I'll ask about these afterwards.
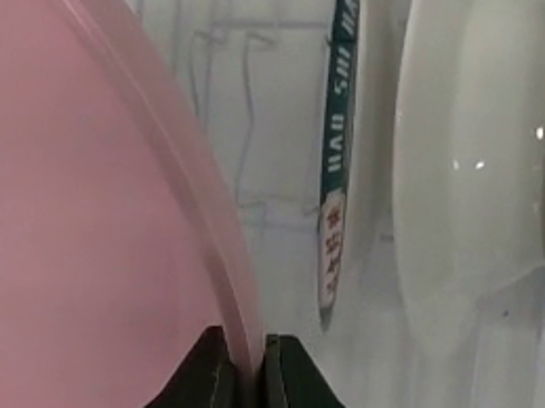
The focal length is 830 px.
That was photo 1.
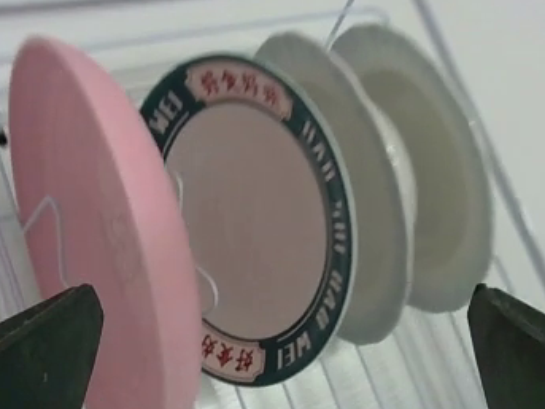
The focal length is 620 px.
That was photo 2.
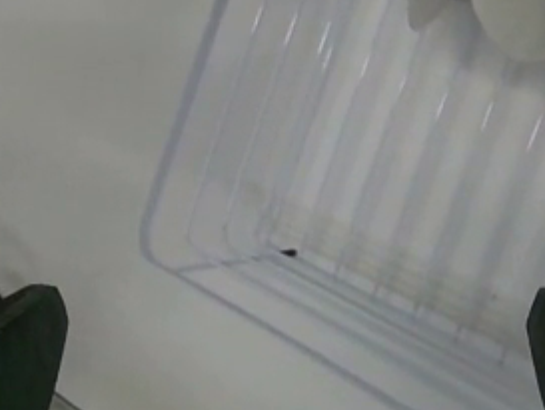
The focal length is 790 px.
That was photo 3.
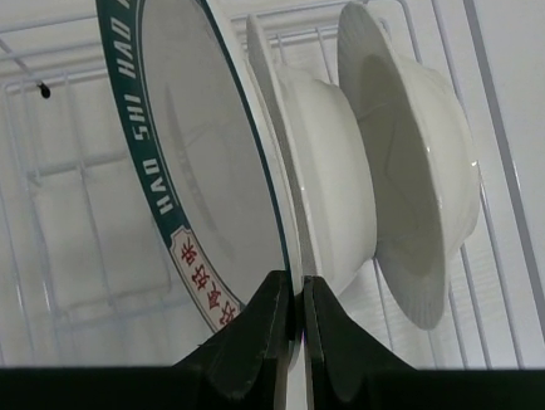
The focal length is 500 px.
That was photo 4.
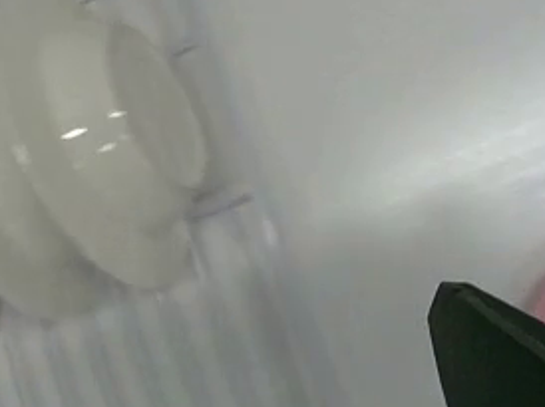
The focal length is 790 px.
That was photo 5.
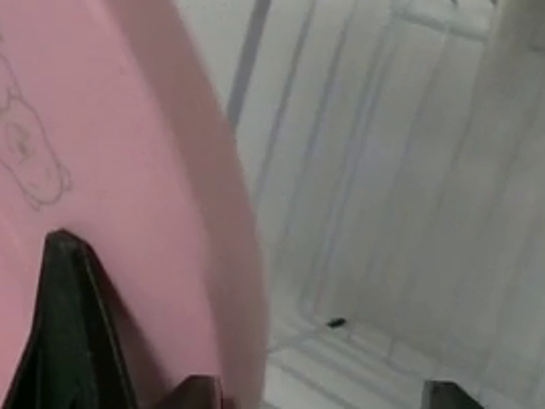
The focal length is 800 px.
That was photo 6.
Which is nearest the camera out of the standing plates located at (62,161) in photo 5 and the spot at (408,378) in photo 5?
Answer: standing plates located at (62,161) in photo 5
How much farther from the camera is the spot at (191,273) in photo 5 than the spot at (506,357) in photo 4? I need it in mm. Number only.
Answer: 147
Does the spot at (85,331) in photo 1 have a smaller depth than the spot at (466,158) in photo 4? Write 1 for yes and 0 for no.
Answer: 1
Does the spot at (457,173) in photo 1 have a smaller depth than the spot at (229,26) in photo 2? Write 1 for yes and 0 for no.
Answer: 1
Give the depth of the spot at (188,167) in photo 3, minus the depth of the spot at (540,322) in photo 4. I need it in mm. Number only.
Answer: 241
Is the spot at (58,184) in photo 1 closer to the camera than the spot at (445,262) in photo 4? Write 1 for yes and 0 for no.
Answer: 1
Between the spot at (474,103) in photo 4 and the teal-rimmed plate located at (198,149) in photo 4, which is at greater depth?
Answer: spot at (474,103) in photo 4
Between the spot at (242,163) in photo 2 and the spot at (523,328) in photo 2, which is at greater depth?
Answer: spot at (242,163) in photo 2
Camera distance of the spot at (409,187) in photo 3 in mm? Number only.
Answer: 498
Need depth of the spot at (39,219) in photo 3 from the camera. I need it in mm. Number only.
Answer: 723
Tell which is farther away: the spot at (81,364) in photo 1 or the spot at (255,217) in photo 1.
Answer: spot at (255,217) in photo 1
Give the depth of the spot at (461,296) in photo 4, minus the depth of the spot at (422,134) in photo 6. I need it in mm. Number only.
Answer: -95
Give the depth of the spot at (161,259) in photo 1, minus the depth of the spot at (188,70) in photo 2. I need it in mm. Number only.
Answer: -187
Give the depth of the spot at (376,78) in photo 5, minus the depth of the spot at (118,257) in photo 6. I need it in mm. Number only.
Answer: 312
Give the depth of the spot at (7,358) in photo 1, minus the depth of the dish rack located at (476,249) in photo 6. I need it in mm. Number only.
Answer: -243
